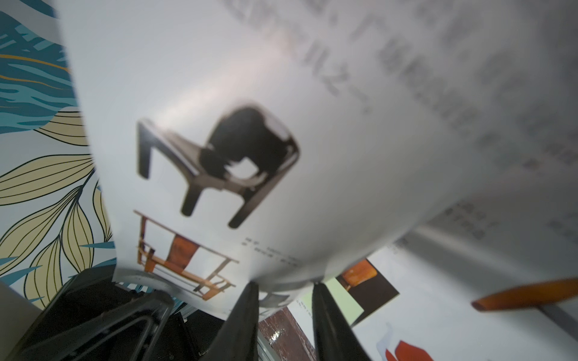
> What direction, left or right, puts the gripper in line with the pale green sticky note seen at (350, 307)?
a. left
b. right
b.
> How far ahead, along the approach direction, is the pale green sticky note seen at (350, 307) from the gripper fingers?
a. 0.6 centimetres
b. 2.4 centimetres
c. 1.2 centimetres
b.
